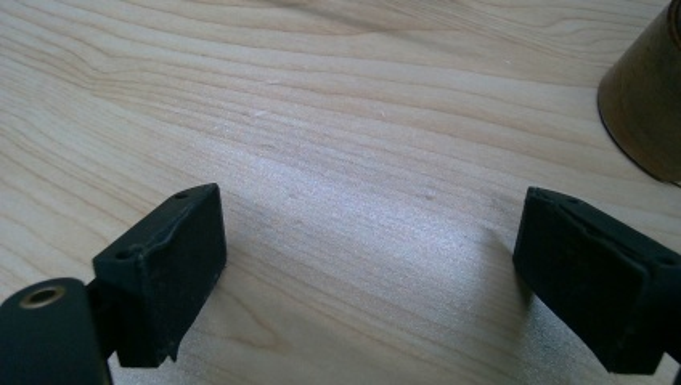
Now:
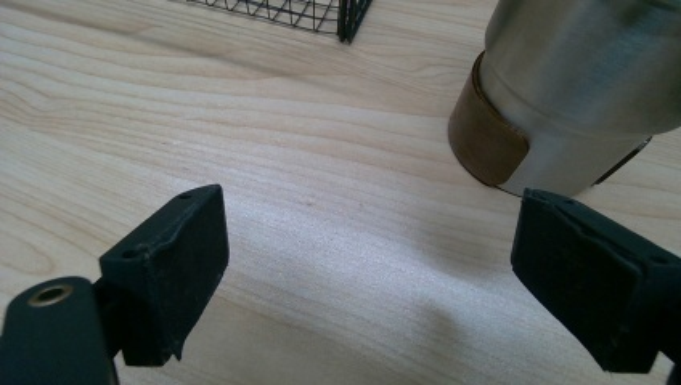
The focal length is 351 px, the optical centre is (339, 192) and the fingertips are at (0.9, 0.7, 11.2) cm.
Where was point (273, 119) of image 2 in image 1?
[373, 86]
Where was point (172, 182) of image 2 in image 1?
[257, 163]
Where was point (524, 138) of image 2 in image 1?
out of view
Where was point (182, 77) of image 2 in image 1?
[258, 32]
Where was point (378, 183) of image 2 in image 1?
[512, 173]
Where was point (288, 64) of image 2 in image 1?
[384, 17]
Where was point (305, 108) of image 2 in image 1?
[412, 72]
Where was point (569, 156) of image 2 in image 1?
out of view
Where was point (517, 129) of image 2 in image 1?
out of view
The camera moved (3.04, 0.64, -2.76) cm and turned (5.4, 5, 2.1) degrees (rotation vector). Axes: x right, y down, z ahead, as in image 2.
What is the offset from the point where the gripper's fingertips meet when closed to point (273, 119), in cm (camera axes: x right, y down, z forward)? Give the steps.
Match in image 1: (373, 86)
Lens distortion: small
With the camera's turn undone = (373, 86) rotated by (-5.4, -5, -2.1) degrees = (339, 121)
Parallax in x = 339 − 273 = 66 px
Pixels from centre = 339 − 339 = 0 px
Depth = (focal length × move right − pixels from centre × move ahead) ÷ parallax = (351 × 3.04 − 0 × (-2.76)) ÷ 66 = (1067.04 − 0) ÷ 66 = 1067.04 ÷ 66 = 16.2 cm
Right of the camera = (x − centre x) × depth ÷ focal length = (273 − 339) × 16.2 ÷ 351 = -3.0 cm
Down from the camera = (y − centre y) × depth ÷ focal length = (119 − 192) × 16.2 ÷ 351 = -3.4 cm
Offset = (right, down, depth) − fingertips = (-3.0, -3.4, 16.2) − (0.9, 0.7, 11.2) = (-3.9, -4.1, 5.0) cm
Between the fingers? no
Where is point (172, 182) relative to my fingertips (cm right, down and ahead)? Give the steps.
Match in image 1: (257, 163)
Lens distortion: small
With the camera's turn undone = (257, 163) rotated by (-5.4, -5, -2.1) degrees = (224, 200)
Parallax in x = 224 − 172 = 52 px
Pixels from centre = 224 − 339 = -115 px
Depth = (focal length × move right − pixels from centre × move ahead) ÷ parallax = (351 × 3.04 − (-115) × (-2.76)) ÷ 52 = (1067.04 − 317.4) ÷ 52 = 749.64 ÷ 52 = 14.4 cm
Right of the camera = (x − centre x) × depth ÷ focal length = (172 − 339) × 14.4 ÷ 351 = -6.9 cm
Down from the camera = (y − centre y) × depth ÷ focal length = (182 − 192) × 14.4 ÷ 351 = -0.4 cm
Offset = (right, down, depth) − fingertips = (-6.9, -0.4, 14.4) − (0.9, 0.7, 11.2) = (-7.8, -1.1, 3.2) cm
Between the fingers? no
